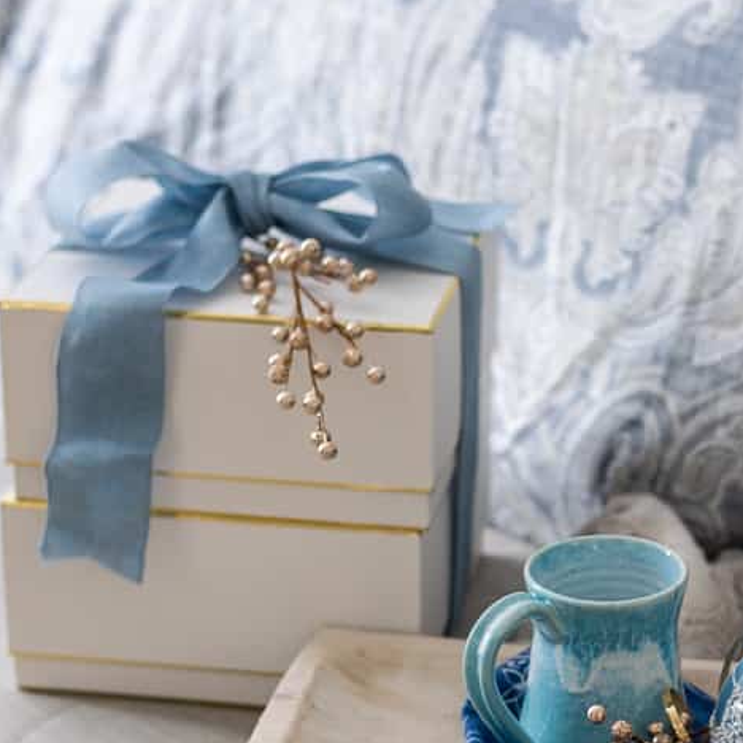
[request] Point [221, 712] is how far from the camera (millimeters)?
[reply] It's 1453 millimeters away.
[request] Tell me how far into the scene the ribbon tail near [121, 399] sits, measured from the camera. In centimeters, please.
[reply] About 135.9 centimeters.
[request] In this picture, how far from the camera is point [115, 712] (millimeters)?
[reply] Its depth is about 1446 millimeters.
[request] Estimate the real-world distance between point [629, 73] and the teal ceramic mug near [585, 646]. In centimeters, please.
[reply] Roughly 50.1 centimeters in a straight line.
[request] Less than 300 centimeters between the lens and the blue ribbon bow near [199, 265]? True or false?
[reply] True.
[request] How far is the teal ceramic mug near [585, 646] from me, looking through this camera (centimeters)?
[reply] Somewhere near 125.2 centimeters.
